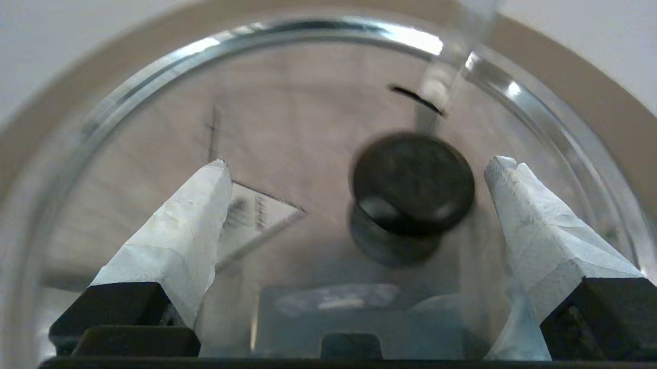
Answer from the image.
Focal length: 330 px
Between the point at column 361, row 19 and the point at column 51, row 148, the one closer to the camera is the point at column 51, row 148.
Judging by eye, the point at column 631, row 146 is 14.6 cm from the camera.
Weighing the point at column 531, row 206 against the point at column 203, row 74 for camera distance, the nearer is the point at column 531, row 206.
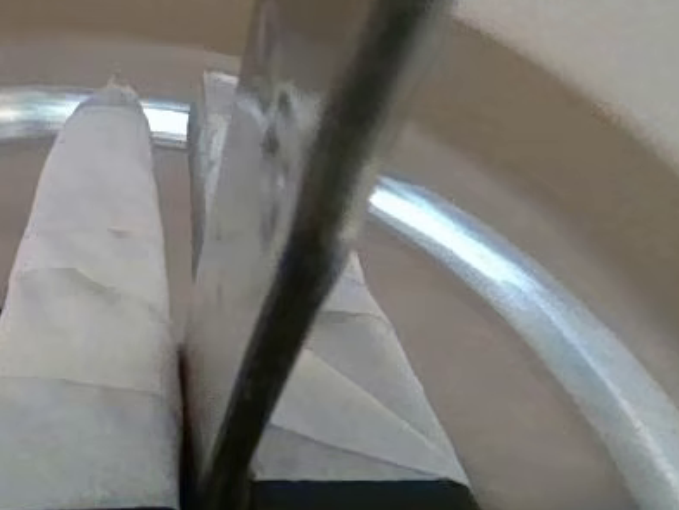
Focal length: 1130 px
Judging by eye, the point at column 593, row 213 is 23.7 cm from the camera.
